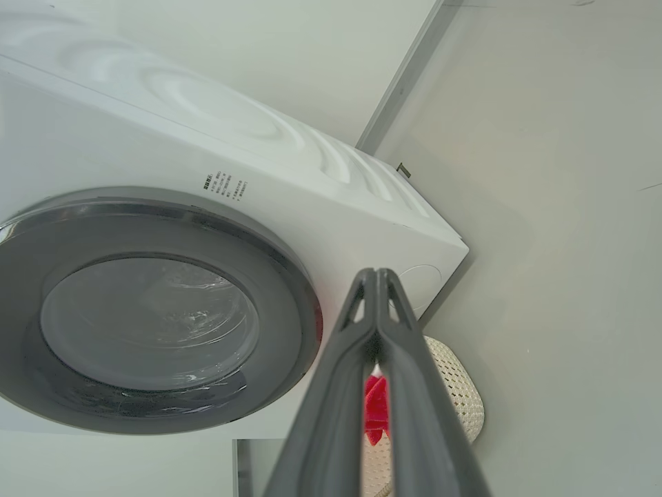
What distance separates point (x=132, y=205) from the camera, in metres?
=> It's roughly 0.311 metres from the lens.
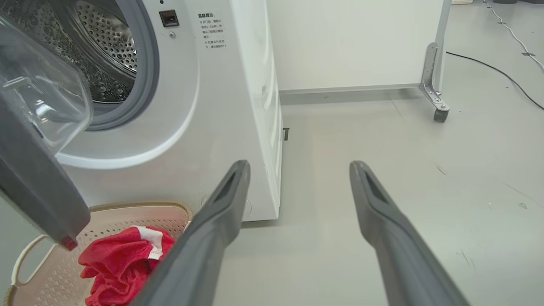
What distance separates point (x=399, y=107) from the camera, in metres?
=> It's roughly 0.951 metres from the lens.
